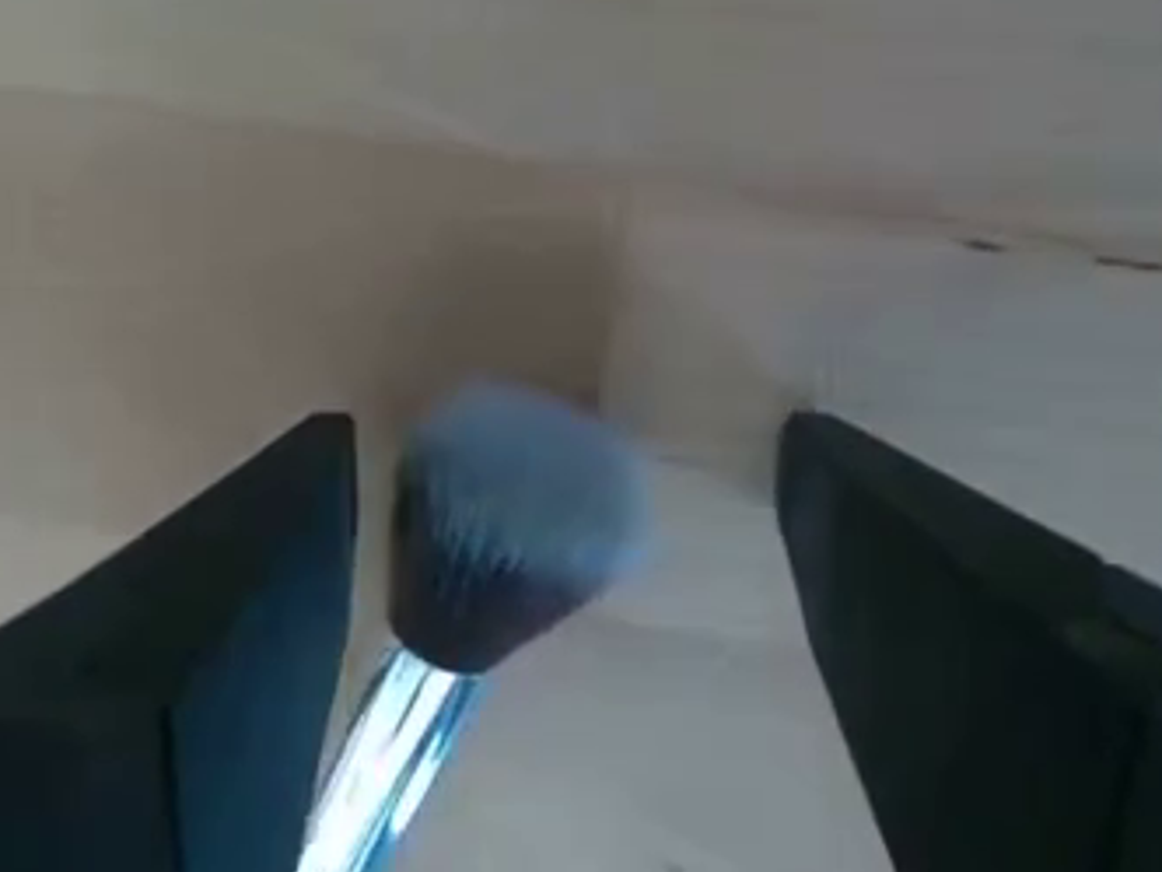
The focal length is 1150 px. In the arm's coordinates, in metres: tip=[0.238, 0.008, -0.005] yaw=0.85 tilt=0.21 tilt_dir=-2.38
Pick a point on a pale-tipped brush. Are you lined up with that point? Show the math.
Pale-tipped brush: at (481, 558)
Going straight down, the gripper lands at: (599, 468)
Error right in the image: about -0.010 m
Error up in the image: about -0.007 m
Image right, in the arm's axes = (cos(yaw), sin(yaw)) = (cos(0.85), sin(0.85)) = (0.660, 0.751)
Image up, in the arm's axes = (-sin(yaw), cos(yaw)) = (-0.751, 0.660)
Move = error right * image right + error up * image up = -0.010 * (0.660, 0.751) + (-0.007) * (-0.751, 0.660) = (-0.001, -0.012) m
New position = tip + move = (0.238, 0.008) + (-0.001, -0.012) = (0.237, -0.004) m
Distance to move = sqrt((-0.001)^2 + (-0.012)^2) = 0.012 m
Lined up (within 0.02 m)? 0.012 < 0.02, so yes
